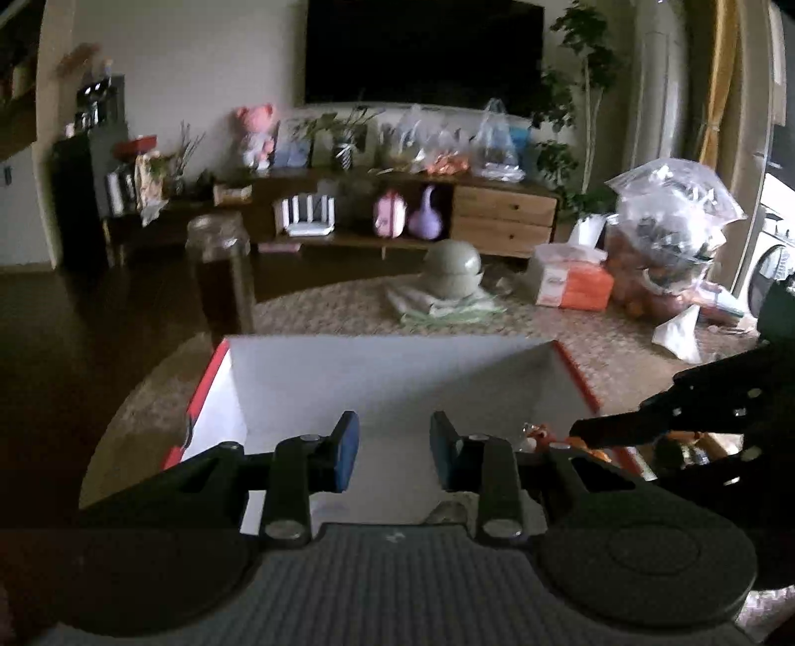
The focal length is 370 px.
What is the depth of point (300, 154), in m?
1.764
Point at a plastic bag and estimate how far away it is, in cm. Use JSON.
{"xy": [495, 160], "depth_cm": 162.6}
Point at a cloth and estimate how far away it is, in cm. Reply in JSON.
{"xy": [415, 306], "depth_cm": 52.6}
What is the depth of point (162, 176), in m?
1.757
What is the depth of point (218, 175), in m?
1.741
